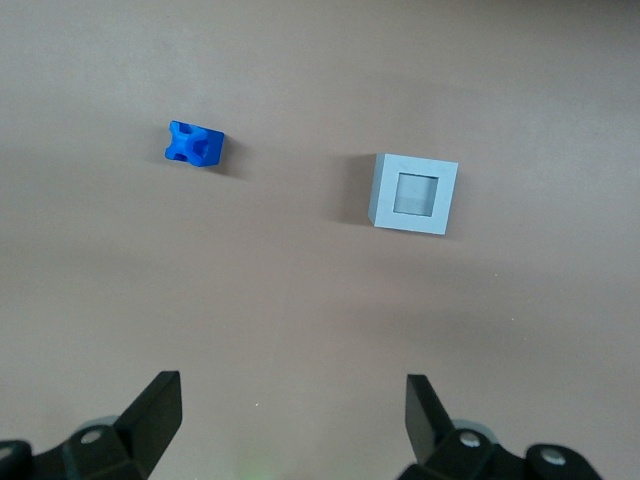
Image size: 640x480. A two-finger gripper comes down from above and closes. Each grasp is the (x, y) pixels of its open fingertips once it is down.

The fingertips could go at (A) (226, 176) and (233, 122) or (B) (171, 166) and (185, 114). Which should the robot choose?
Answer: B

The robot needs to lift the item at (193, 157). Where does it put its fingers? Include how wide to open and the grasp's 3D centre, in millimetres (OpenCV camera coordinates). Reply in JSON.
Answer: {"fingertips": [[154, 156], [224, 148]], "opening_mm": 88, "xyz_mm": [-168, -110, 479]}

